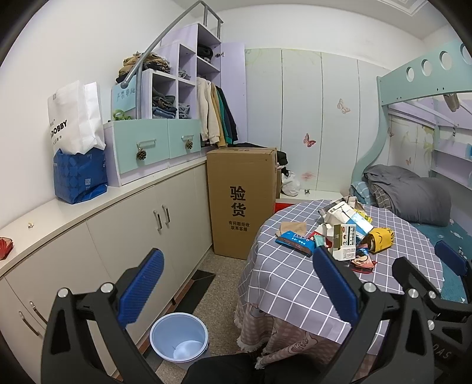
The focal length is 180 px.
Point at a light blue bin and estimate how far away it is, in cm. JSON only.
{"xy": [179, 336], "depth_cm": 65.9}
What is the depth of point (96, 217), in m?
0.47
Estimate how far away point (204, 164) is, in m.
1.21
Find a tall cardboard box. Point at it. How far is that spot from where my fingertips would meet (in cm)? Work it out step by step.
Where the fingertips would meet: pixel (236, 245), depth ≈ 13.1 cm
Tall cardboard box: pixel (241, 175), depth ≈ 115.0 cm
Ahead = object depth − fingertip depth = 115.0 − 13.1 = 101.9 cm
Right of the fingertips ≈ 2.8 cm
Down from the fingertips ≈ -17.6 cm
Straight-line distance = √(ahead² + right² + down²) = √(101.9² + 2.8² + (-17.6)²) = 103.4 cm
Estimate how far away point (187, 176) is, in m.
1.03
